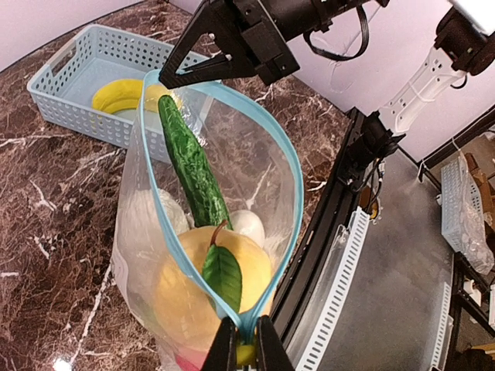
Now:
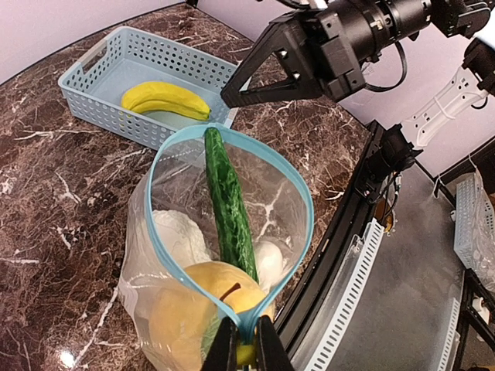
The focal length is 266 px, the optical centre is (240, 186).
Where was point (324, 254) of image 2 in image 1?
[309, 247]
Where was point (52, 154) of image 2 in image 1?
[25, 162]
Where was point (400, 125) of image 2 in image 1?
[377, 112]
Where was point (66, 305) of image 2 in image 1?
[49, 317]
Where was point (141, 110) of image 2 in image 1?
[112, 110]
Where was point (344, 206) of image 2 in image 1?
[327, 196]
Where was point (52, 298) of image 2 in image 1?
[35, 311]
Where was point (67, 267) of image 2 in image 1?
[47, 277]
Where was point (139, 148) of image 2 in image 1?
[113, 149]
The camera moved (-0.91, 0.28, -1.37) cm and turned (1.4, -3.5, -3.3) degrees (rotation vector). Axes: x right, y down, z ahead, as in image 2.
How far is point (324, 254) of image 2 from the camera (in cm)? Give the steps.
Same point in image 1: (309, 247)
Lens distortion: small
Without the rotation = (309, 247) rotated by (-1.4, 3.5, 3.3) degrees = (323, 259)
Shift in y = 259 - 254 = 5 px, too small to triangulate
Depth ≈ 44.5 cm
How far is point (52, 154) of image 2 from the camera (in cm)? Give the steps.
Same point in image 1: (25, 162)
Lens distortion: too large to triangulate
Depth ≈ 36.4 cm
